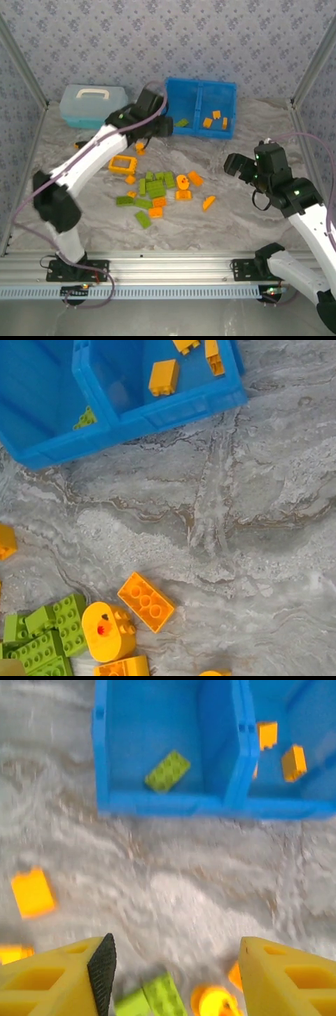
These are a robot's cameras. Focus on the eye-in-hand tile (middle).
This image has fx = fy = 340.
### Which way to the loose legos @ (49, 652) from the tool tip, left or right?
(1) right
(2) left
2

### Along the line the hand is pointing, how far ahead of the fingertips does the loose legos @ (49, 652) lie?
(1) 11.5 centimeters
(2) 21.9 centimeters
2

